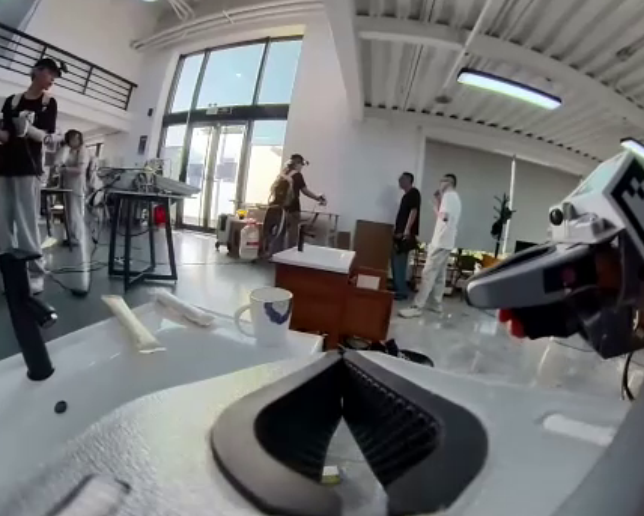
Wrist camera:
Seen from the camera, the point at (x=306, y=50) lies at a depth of 11 feet.
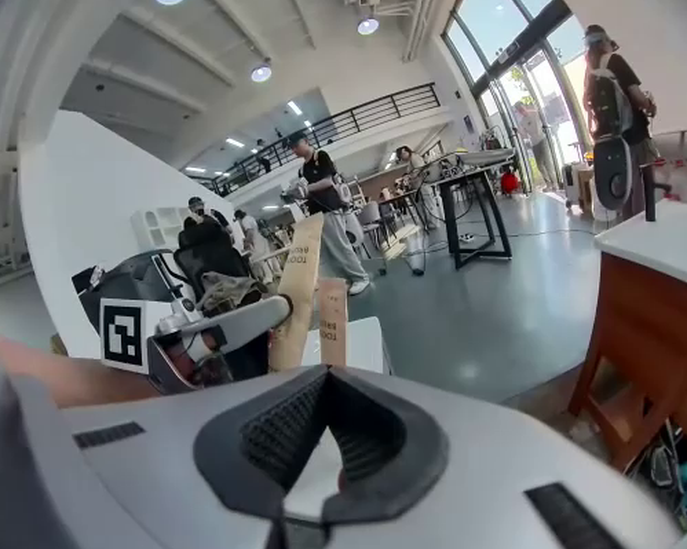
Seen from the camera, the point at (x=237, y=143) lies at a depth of 19 feet.
